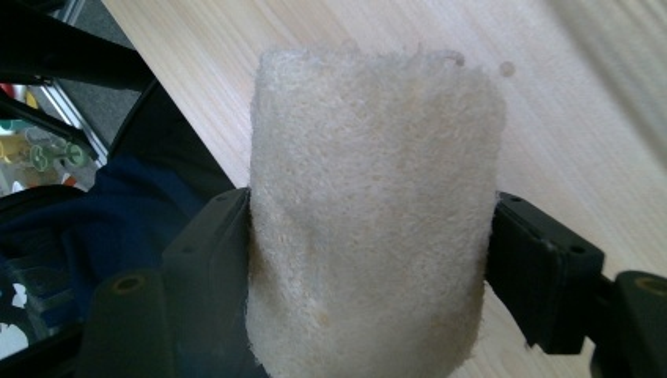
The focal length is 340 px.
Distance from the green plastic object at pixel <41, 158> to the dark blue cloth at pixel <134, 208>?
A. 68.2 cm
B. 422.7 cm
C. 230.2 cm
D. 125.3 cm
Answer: D. 125.3 cm
